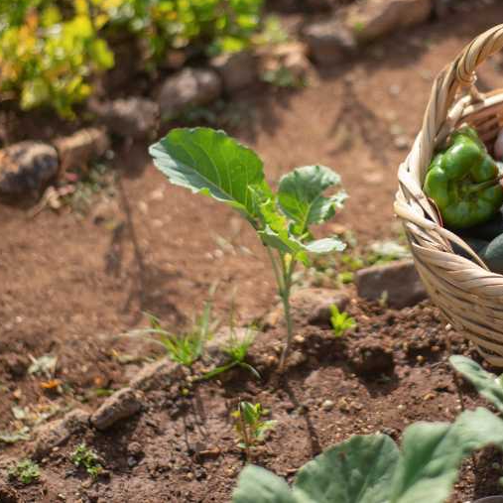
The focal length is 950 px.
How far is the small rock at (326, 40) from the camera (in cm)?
405.5
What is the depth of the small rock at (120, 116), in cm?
369.5
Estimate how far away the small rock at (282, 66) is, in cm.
400.4
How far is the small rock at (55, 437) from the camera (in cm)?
256.2
